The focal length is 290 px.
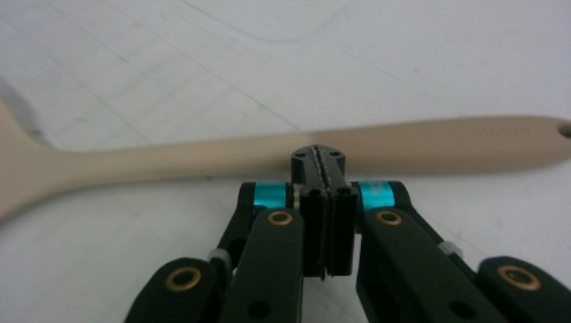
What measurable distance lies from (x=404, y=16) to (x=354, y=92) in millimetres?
76

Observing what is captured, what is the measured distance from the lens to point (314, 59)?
15.8cm

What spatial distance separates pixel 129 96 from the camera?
0.14 meters

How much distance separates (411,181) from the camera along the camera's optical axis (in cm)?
11.1

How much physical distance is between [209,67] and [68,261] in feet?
0.34

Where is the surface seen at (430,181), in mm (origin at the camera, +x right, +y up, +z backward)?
(60, -8, -120)

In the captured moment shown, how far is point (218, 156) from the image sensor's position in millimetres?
107

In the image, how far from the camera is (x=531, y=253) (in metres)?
0.11

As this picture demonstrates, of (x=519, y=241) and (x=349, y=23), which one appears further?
(x=349, y=23)

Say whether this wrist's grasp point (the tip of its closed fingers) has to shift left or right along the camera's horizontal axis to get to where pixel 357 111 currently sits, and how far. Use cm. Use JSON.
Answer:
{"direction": "right", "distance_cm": 2.6}

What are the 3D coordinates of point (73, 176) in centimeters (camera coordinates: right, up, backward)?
(-8.6, -0.6, -11.8)

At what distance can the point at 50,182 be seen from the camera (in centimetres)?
11.6

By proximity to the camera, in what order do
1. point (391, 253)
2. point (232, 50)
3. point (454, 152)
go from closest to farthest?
point (391, 253), point (454, 152), point (232, 50)

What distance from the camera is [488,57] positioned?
0.16 metres

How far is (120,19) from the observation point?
17.2 centimetres

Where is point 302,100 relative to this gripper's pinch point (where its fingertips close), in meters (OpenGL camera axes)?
(-0.001, 0.036, -0.030)

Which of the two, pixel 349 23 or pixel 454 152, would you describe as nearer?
pixel 454 152

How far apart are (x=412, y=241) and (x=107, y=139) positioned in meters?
0.13

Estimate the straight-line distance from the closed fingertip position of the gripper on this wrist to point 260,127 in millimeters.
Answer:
36

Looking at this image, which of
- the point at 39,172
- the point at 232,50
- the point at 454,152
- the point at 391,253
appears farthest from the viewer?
the point at 232,50

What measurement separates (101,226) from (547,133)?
164mm

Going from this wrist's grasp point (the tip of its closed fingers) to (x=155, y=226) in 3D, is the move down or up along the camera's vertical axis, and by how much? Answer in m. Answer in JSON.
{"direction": "down", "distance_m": 0.018}

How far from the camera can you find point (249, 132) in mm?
131

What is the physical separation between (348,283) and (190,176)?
0.07 m

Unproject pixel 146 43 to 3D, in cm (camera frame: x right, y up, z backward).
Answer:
(-7.7, 6.5, -16.1)

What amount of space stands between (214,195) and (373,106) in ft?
0.28
